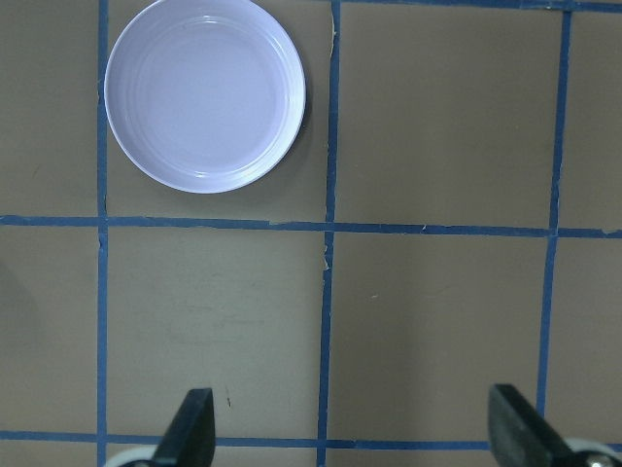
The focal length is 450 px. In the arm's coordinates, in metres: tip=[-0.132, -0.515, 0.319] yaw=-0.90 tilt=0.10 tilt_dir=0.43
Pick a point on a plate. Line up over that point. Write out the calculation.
Plate: pixel (204, 87)
Going straight down, the gripper lands at: (320, 284)
Error right in the image ≈ -0.117 m
Error up in the image ≈ 0.211 m
Image right, in the arm's axes = (cos(yaw), sin(yaw)) = (cos(-0.90), sin(-0.90)) = (0.622, -0.783)
Image up, in the arm's axes = (-sin(yaw), cos(yaw)) = (0.783, 0.622)
Move = error right × image right + error up × image up = -0.117 × (0.622, -0.783) + 0.211 × (0.783, 0.622) = (0.092, 0.223) m
Target = tip + move = (-0.132, -0.515) + (0.092, 0.223) = (-0.040, -0.292) m
Length of the move = √(0.092² + 0.223²) = 0.241 m
Lined up before moving (within 0.02 m)? 0.241 ≥ 0.02, so no
